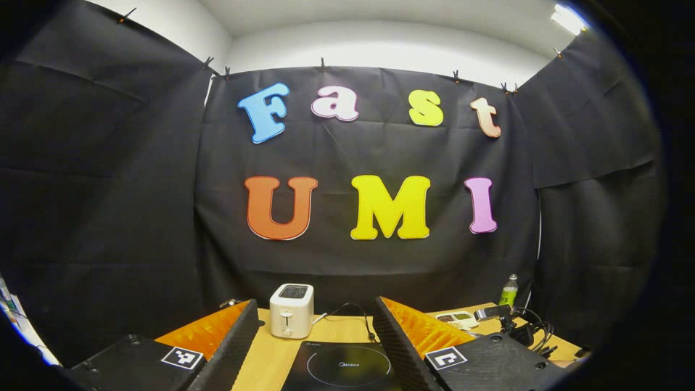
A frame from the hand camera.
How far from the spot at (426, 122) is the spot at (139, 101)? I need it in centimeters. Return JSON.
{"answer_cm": 127.9}
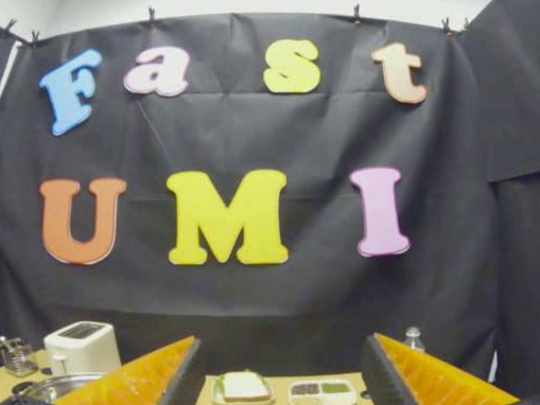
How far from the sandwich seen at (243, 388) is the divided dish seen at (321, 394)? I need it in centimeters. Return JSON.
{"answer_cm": 18.7}
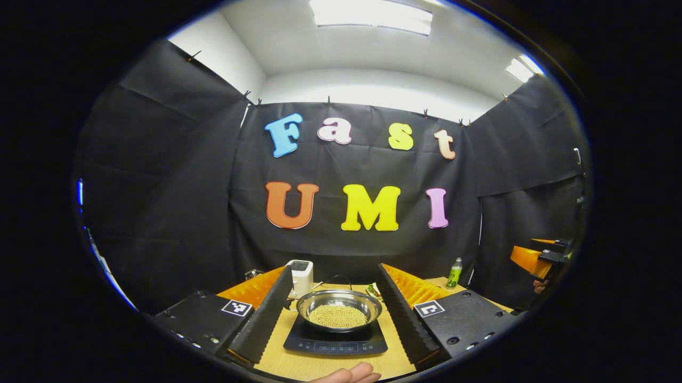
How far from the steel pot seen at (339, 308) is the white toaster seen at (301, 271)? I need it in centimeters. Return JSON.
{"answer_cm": 24.4}
